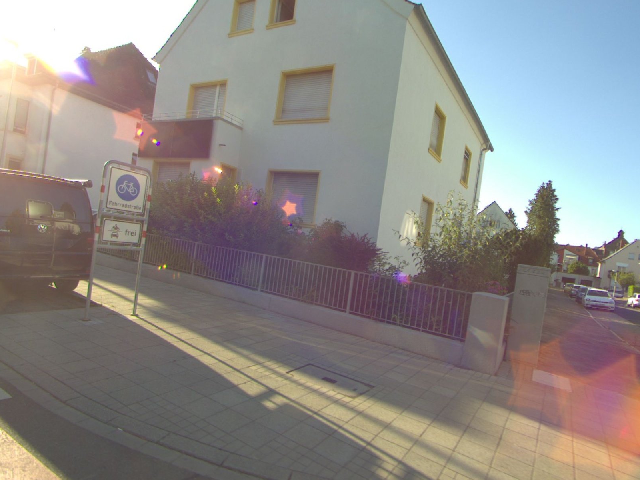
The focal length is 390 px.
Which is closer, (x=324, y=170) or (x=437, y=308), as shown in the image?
(x=437, y=308)

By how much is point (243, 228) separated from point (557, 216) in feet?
184

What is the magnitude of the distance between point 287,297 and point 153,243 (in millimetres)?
4492

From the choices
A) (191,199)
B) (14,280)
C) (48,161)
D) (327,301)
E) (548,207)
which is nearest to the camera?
(14,280)

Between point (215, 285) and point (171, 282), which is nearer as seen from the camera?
point (215, 285)

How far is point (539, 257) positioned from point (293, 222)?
35.5ft

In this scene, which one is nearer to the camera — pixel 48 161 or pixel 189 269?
pixel 189 269

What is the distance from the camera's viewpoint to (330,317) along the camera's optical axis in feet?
23.4

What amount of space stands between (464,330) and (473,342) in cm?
81

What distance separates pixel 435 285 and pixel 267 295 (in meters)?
3.36

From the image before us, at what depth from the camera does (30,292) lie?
23.7 feet

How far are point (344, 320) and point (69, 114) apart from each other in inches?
834

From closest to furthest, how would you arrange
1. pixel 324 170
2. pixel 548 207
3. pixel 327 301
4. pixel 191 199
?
pixel 327 301
pixel 191 199
pixel 324 170
pixel 548 207

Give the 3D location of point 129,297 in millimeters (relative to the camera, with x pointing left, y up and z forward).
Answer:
(3634, -1065, 7581)

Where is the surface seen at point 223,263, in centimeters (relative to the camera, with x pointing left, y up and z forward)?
(216, -50, 890)

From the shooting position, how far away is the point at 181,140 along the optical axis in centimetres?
1279

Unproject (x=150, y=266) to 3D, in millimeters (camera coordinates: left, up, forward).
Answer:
(4527, -693, 10615)

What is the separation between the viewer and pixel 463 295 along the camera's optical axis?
613 centimetres

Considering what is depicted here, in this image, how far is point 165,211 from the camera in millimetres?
9644

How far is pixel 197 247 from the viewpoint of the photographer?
936cm

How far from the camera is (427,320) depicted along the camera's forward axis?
6.47 meters

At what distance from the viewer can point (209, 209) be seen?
30.0 ft

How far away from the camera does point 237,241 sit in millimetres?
8847
